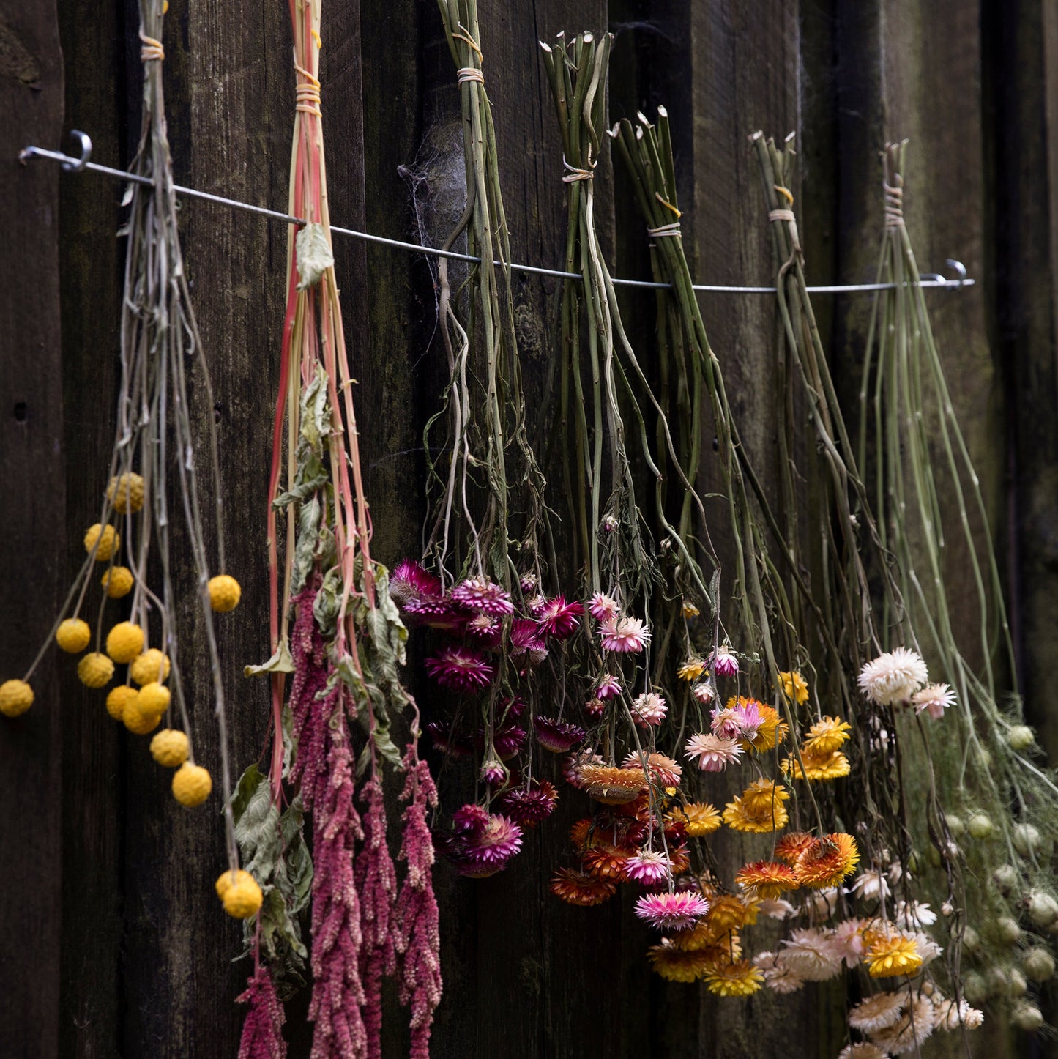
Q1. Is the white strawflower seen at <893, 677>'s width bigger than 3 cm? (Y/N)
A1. Y.

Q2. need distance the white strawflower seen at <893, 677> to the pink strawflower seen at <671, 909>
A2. 23.0 cm.

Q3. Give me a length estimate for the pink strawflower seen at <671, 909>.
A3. 4.5 cm.

